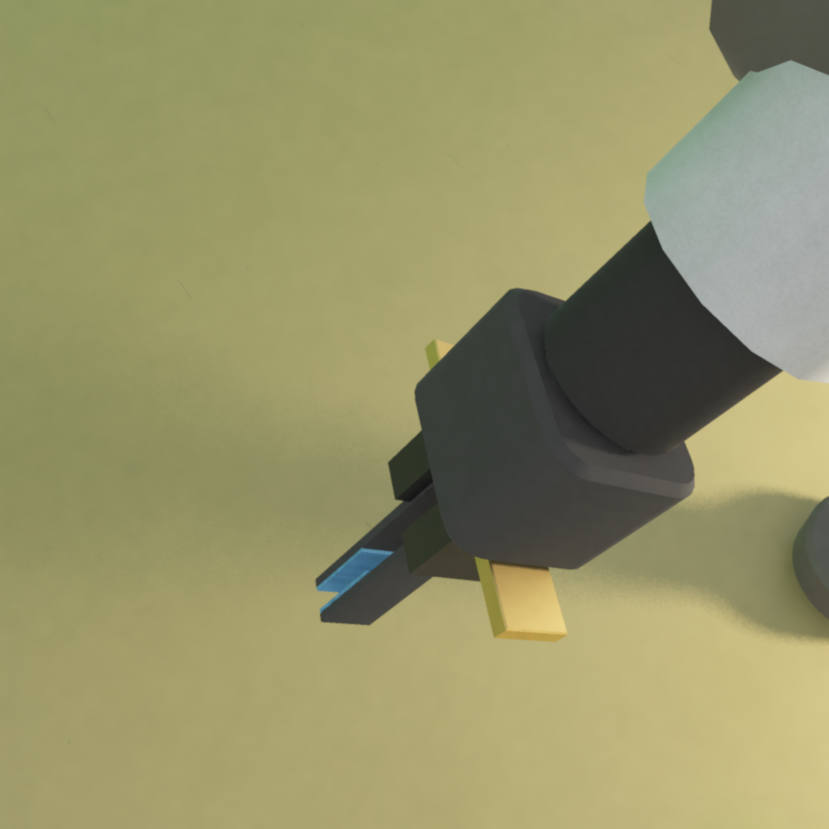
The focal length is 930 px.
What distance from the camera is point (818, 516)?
0.66 m

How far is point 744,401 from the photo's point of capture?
0.76 metres

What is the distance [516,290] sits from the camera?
9.64 inches

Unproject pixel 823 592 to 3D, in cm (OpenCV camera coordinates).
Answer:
(27.7, 12.1, 63.3)

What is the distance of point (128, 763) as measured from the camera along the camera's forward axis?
0.59 metres

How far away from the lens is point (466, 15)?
1.08 metres

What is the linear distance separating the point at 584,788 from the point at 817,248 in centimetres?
48.7

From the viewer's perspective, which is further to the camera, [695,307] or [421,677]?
[421,677]

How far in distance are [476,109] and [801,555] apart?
570mm

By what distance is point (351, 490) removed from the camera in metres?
0.71

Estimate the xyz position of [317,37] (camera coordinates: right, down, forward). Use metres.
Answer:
(-0.110, -0.426, 1.056)

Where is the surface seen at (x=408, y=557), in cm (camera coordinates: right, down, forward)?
(-0.2, 4.2, 27.4)

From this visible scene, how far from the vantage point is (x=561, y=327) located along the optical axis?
0.23m

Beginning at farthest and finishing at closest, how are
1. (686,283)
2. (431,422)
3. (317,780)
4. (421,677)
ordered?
(421,677)
(317,780)
(431,422)
(686,283)

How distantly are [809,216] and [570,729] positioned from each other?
0.49 metres

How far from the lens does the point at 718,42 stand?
198mm

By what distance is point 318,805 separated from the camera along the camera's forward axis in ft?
1.89

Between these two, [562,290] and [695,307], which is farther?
[562,290]

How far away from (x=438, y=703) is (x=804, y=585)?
26.9 centimetres

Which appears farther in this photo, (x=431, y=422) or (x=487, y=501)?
(x=431, y=422)

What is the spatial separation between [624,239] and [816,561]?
14.10 inches

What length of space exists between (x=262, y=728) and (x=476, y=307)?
39.5 centimetres

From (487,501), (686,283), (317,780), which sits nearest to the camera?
(686,283)
